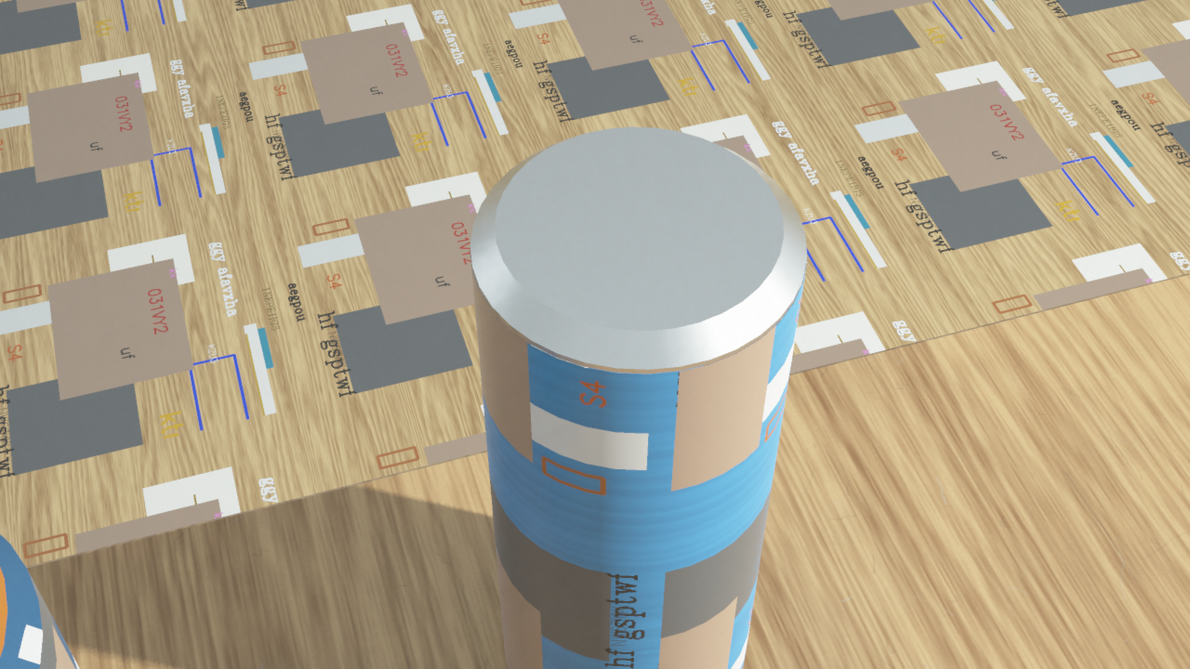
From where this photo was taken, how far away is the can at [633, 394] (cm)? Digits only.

22.3

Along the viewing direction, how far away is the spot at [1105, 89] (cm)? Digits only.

153.6

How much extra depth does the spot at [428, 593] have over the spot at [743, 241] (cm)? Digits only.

11.3

